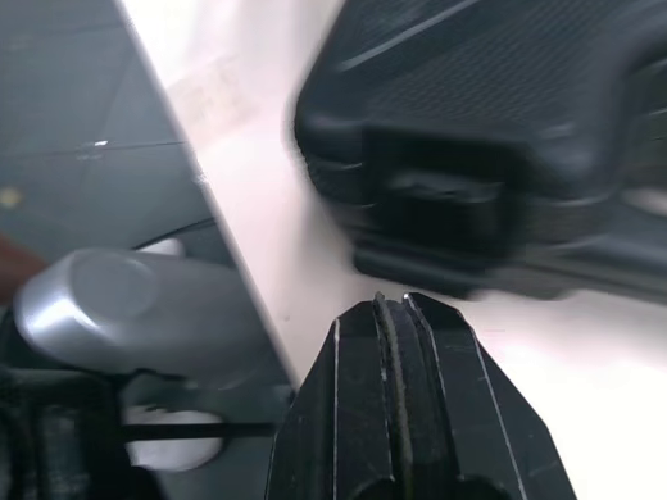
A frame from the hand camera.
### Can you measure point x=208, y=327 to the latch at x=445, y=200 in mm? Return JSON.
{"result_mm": 319}

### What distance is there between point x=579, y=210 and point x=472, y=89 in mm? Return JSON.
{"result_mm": 30}

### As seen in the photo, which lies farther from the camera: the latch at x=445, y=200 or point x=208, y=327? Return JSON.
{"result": "point x=208, y=327"}

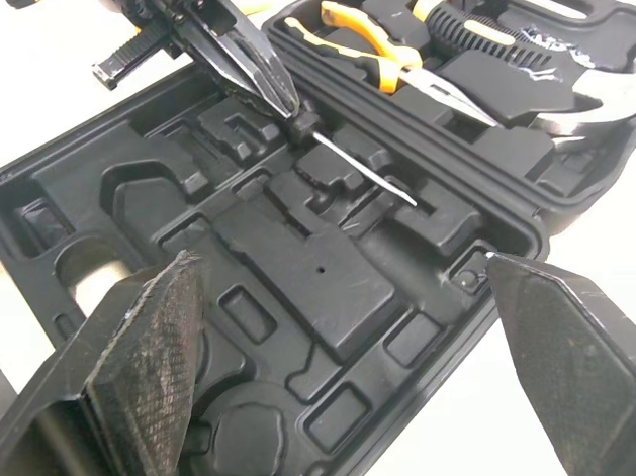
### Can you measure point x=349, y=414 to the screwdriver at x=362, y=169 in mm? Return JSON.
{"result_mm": 120}

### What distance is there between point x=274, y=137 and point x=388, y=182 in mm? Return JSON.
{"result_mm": 70}

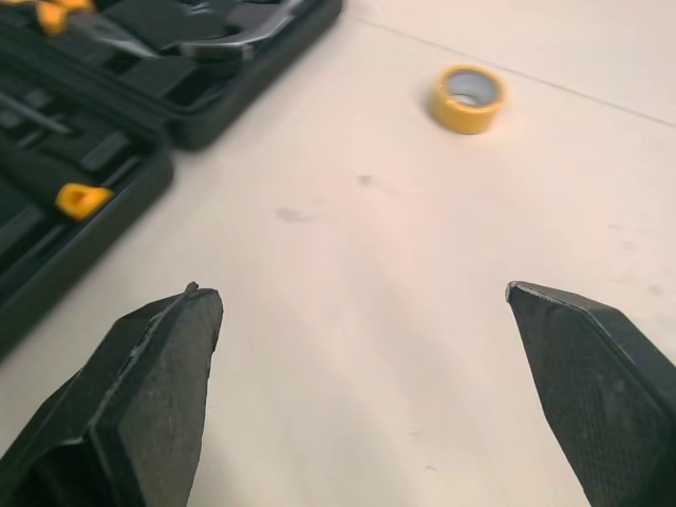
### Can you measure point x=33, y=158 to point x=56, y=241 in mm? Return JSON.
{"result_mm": 52}

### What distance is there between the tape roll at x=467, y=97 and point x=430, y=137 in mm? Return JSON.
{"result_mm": 39}

